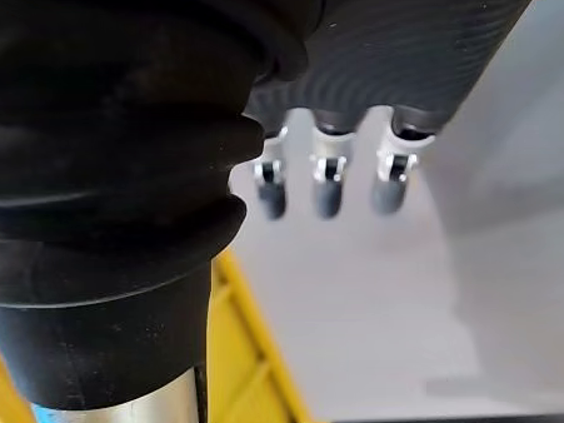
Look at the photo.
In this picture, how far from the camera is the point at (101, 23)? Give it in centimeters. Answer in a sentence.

The estimated depth of the point at (101, 23) from the camera is 4.5 cm.

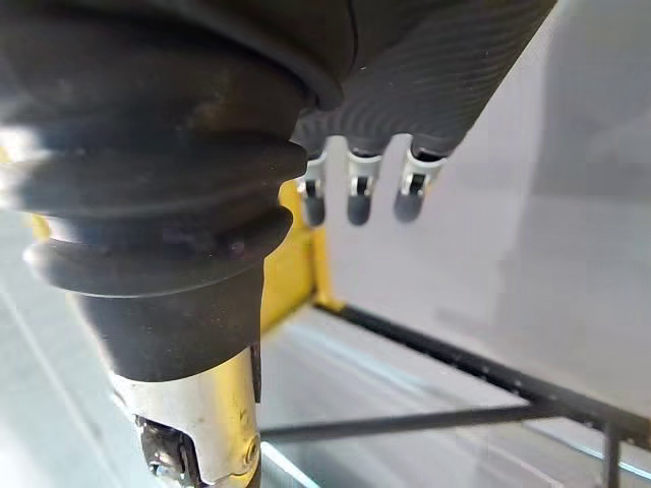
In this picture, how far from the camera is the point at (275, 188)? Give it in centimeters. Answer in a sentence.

The estimated depth of the point at (275, 188) from the camera is 6.4 cm.

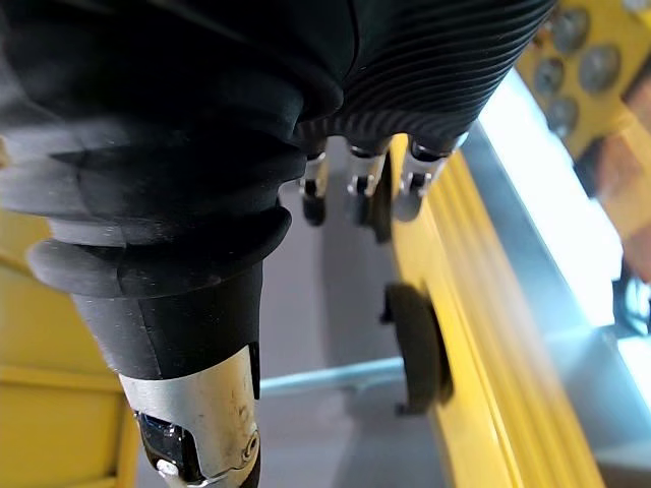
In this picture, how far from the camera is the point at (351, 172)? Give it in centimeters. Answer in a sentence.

The estimated depth of the point at (351, 172) from the camera is 16.1 cm.

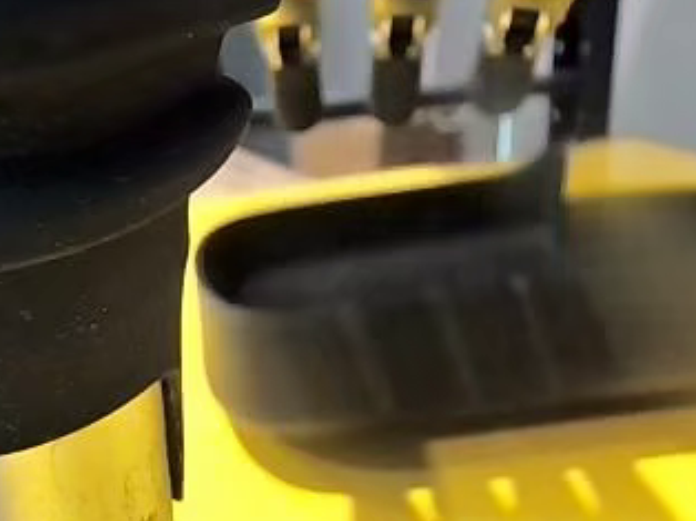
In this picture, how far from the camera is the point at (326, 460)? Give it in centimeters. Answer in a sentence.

The estimated depth of the point at (326, 460) from the camera is 20.1 cm.

